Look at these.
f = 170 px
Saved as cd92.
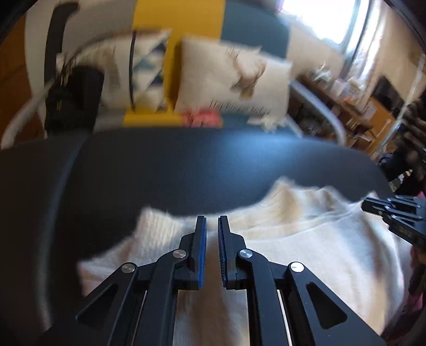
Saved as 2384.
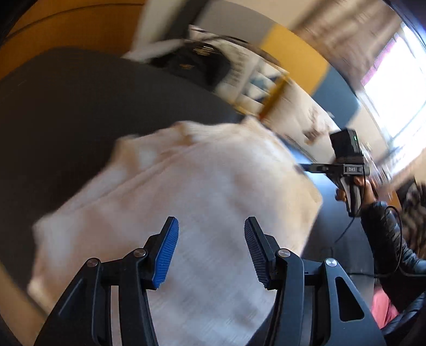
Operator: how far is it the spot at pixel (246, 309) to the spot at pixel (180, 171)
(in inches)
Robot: Somewhere around 6.3 inches.
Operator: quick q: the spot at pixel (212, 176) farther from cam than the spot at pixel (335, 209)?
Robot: no
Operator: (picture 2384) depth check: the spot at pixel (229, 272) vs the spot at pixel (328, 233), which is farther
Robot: The spot at pixel (328, 233) sits farther back.
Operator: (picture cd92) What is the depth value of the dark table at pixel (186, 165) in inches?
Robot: Roughly 7.6 inches from the viewpoint.
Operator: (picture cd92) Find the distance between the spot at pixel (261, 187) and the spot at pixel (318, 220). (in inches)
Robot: approx 3.3 inches
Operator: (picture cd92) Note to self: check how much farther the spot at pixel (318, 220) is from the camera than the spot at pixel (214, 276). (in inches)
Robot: Something like 2.3 inches.
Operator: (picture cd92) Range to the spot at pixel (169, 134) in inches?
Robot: Estimated at 8.6 inches.
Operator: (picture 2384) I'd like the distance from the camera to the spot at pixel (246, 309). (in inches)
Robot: Close to 4.5 inches.
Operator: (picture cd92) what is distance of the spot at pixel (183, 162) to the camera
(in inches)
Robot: 7.6 inches.
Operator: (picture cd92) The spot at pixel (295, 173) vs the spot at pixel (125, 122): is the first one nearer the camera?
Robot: yes
